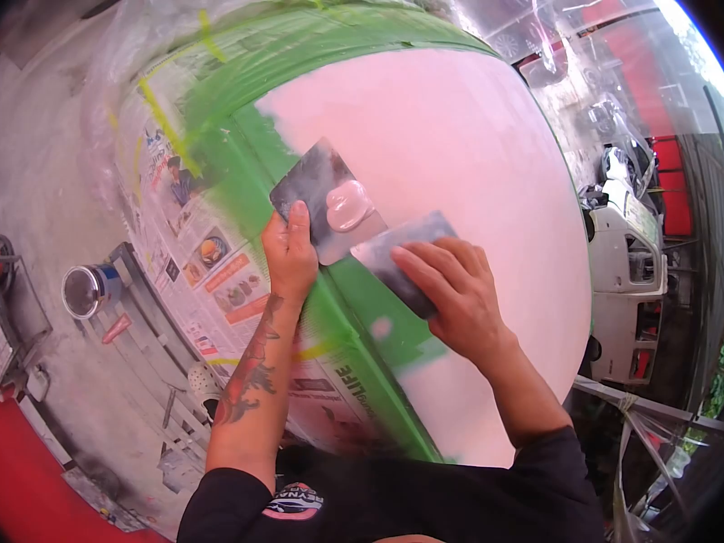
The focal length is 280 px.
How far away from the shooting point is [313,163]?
0.289 metres

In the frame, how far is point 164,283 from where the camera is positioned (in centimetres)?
63.2

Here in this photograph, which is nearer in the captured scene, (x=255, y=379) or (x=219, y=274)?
(x=255, y=379)

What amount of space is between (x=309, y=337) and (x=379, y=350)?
0.355 feet

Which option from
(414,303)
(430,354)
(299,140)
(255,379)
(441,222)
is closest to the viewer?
(414,303)

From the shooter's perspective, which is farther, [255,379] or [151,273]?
[151,273]

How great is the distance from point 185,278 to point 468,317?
54.3cm

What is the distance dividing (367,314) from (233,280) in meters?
0.215

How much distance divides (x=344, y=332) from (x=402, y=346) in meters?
0.100

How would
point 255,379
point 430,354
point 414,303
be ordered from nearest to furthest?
point 414,303, point 255,379, point 430,354

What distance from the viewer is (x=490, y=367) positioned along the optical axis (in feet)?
0.873

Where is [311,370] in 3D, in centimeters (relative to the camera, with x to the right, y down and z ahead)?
(-8.0, 15.9, 42.5)

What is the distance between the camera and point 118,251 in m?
0.735

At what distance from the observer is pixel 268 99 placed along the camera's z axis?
0.354 metres

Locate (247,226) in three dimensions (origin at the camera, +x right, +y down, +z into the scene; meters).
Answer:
(-0.156, -0.063, 0.355)

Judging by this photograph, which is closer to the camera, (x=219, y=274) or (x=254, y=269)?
(x=254, y=269)

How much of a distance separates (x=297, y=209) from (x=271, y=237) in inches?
1.64

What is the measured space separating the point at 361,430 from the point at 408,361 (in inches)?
6.28

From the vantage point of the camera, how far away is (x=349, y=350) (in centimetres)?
40.2

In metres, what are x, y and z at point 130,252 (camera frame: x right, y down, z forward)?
(-0.839, -0.075, 0.755)

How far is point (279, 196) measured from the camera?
0.941 ft

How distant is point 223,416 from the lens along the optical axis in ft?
0.844

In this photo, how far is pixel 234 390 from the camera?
0.898ft
